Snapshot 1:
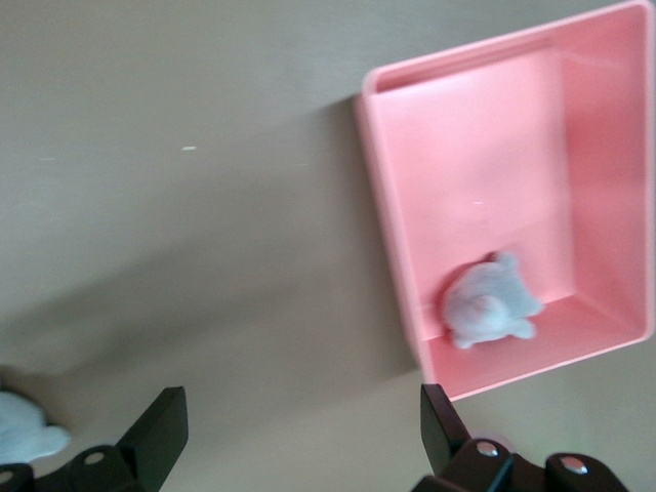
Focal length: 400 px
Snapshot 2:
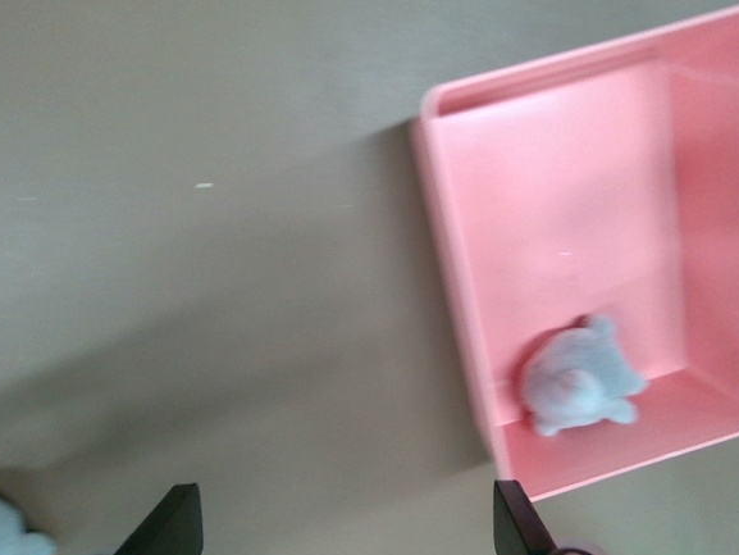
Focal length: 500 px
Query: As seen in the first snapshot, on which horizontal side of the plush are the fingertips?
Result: left
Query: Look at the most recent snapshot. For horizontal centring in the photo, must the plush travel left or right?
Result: left
